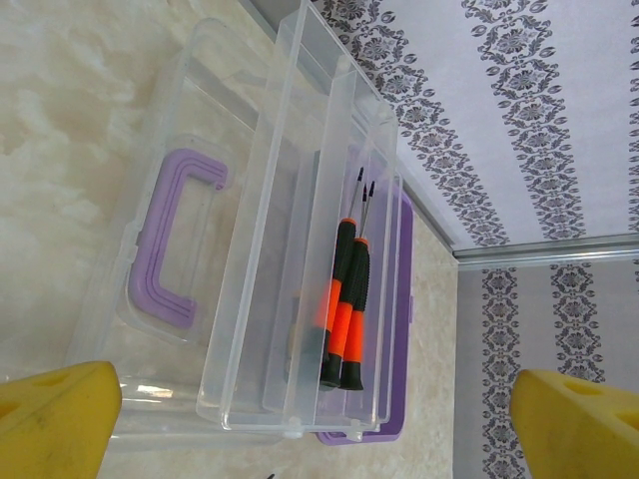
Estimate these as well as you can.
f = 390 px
Lateral offset direction of the orange-and-black screwdriver @ x=351, y=288 relative to the TCP: left or right? -> Right.
By how much should the gripper move forward to bring its tips level with the orange-and-black screwdriver @ x=351, y=288? No need to be exact. -> About 0.14m.
Is the purple handle @ x=172, y=308 still farther away than 0.065m along the line the tool tip is pointing? Answer yes or no. -> Yes.
How far left/right must the TCP travel to sit in line with the purple handle @ x=172, y=308? No need to be exact. -> Left by 0.10m.
